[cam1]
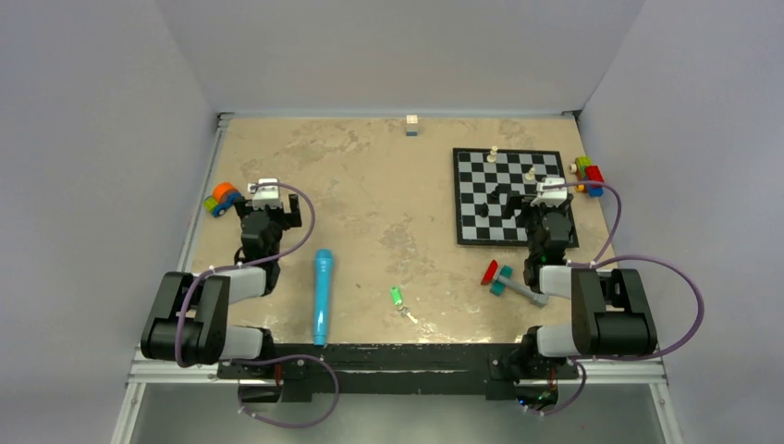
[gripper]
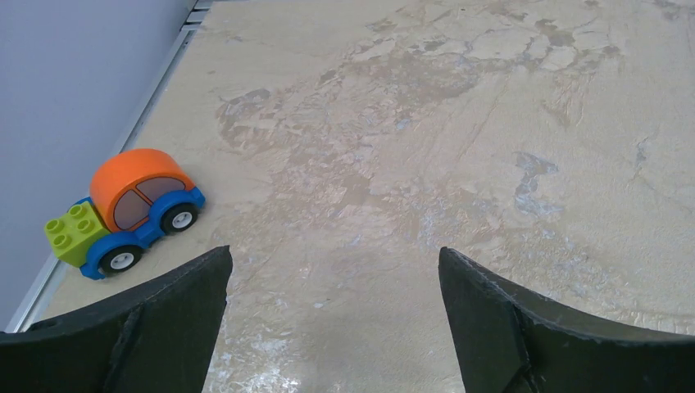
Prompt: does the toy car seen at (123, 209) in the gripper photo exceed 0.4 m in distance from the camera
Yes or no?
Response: no

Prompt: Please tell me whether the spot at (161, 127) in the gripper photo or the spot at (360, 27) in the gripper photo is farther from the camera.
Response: the spot at (360, 27) in the gripper photo

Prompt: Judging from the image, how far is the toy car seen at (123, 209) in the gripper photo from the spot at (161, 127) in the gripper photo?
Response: 0.127 m

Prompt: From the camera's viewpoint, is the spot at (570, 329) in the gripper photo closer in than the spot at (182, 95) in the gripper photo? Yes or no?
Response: yes

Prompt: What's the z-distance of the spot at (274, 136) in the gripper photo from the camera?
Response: 0.316 m

